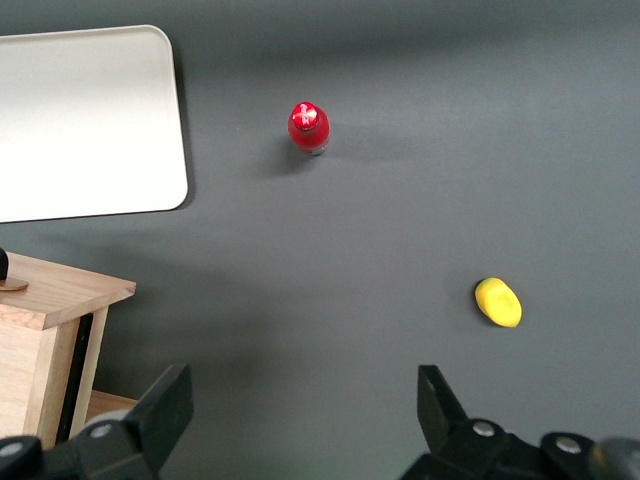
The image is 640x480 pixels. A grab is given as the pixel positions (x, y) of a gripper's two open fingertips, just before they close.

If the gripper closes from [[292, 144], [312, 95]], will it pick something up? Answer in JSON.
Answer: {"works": true}

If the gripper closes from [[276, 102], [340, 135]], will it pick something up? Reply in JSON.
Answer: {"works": true}

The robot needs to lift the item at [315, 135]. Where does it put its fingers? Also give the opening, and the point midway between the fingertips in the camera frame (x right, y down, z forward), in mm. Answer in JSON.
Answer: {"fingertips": [[280, 109], [332, 136]], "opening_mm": 65, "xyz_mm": [-20, -130, 425]}

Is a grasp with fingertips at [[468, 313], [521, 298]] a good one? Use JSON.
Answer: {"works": true}

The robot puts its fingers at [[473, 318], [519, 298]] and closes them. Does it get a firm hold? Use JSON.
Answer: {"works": true}

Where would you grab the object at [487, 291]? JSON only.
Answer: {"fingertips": [[471, 308], [513, 289]]}

